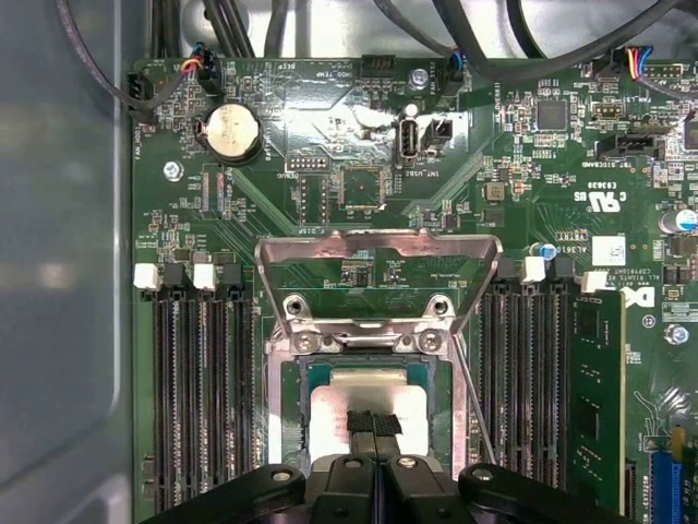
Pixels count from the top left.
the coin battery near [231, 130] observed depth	16 cm.
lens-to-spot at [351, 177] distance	17 cm.
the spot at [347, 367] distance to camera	16 cm.
